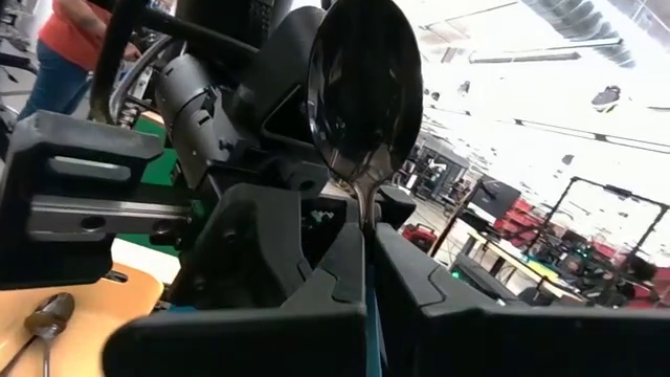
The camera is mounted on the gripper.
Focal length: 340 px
The range from the camera to the shiny dark spoon @ (x=361, y=88) is 0.3 feet.
The image puts the surface at (x=475, y=38) at a depth of 14.6 feet.
The depth of the surface at (x=545, y=287) is 9.0 feet.
Between the surface at (x=42, y=294) and the surface at (x=285, y=222), the one that comes first in depth is the surface at (x=285, y=222).
The distance between the lens and the surface at (x=430, y=173) is 15.7 feet.
